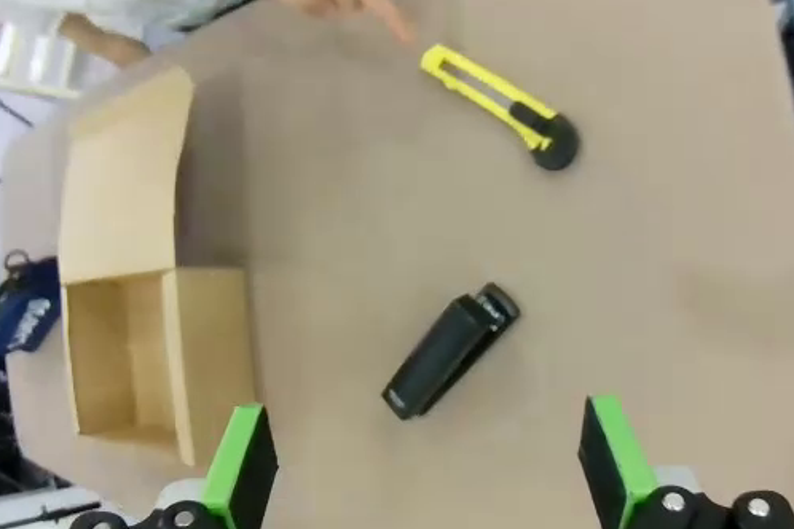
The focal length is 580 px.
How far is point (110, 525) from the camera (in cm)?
8.5
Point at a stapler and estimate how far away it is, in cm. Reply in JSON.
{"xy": [450, 351], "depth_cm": 38.7}
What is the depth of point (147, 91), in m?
0.54
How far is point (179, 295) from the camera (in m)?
0.48
